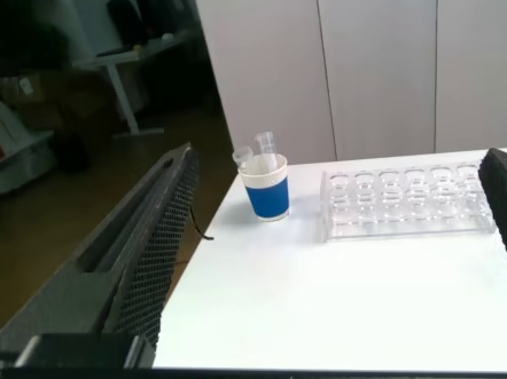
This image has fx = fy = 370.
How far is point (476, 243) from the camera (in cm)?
48.8
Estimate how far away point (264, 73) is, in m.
1.31
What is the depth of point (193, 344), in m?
0.42
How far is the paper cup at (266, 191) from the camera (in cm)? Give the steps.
Actual size: about 6.5 cm
Edges: (249, 198), (287, 183)
Size in pixels = sqrt((287 - 249)^2 + (198 - 183)^2) = 41 px
Depth = focal length * actual size / size in pixels = 370 * 6.5 / 41 = 58.7 cm
